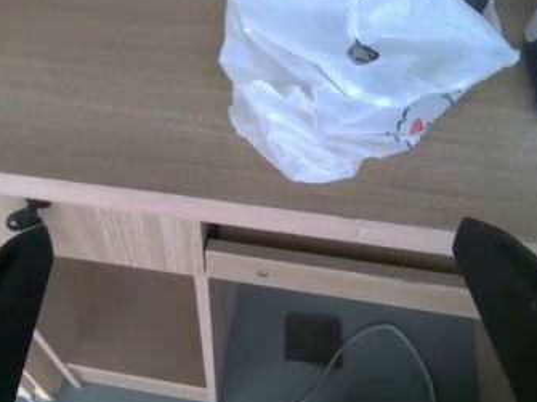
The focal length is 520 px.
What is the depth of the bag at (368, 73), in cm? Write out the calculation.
True size ~ 17.7 cm
Endpoints: (228, 73), (491, 73)
Size in pixels = 491 - 228 = 263 px
Distance from the camera = focal length * true size / size in pixels = 520 * 17.7 / 263 = 35.0 cm
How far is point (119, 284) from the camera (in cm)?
101.6
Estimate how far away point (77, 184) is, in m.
0.400
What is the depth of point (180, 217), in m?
0.411
